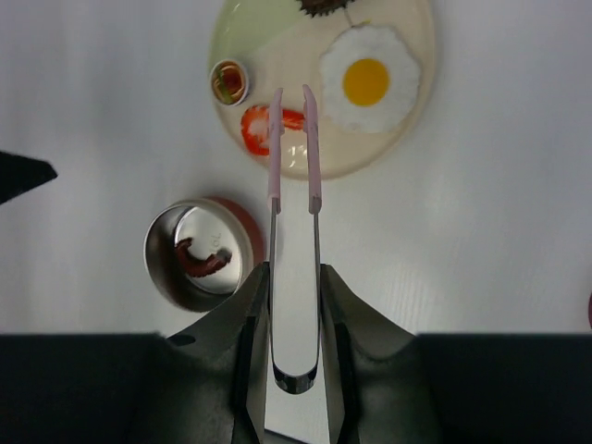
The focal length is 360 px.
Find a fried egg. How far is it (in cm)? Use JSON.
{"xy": [371, 74], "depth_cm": 30.8}
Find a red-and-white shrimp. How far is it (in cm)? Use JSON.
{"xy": [255, 117], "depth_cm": 34.2}
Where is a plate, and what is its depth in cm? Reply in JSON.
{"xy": [268, 34], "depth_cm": 33.6}
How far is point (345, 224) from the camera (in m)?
0.352
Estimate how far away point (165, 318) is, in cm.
43.7
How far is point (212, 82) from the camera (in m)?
0.339
